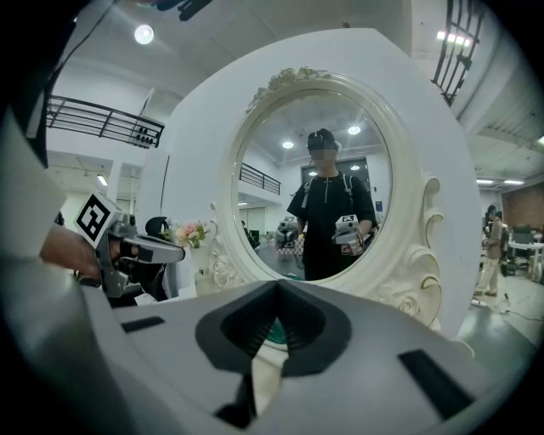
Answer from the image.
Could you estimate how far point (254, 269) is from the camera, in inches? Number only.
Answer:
13.3
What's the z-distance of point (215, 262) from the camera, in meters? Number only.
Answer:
0.418
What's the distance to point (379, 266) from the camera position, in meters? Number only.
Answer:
0.176
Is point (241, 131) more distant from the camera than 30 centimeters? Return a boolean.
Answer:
True
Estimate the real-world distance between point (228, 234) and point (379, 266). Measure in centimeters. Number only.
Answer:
39.2
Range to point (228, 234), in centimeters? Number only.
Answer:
39.0
